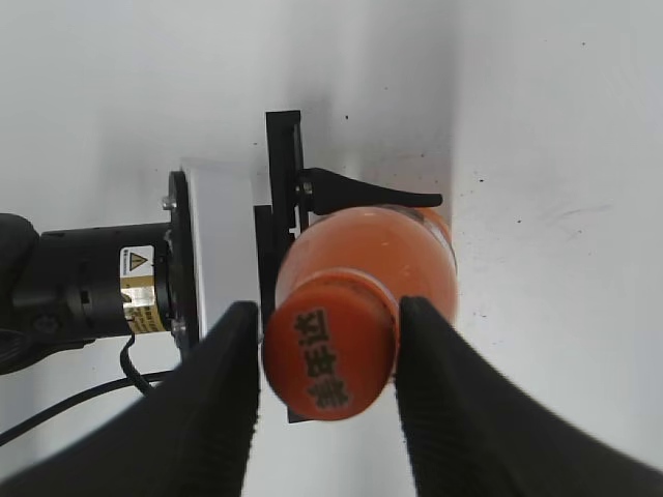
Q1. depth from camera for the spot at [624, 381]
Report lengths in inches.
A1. ~12.8 inches.

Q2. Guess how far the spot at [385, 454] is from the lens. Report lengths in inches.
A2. ~14.3 inches.

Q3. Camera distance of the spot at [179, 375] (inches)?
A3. ~3.4 inches.

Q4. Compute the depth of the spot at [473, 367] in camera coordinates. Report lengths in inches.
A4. ~3.4 inches.

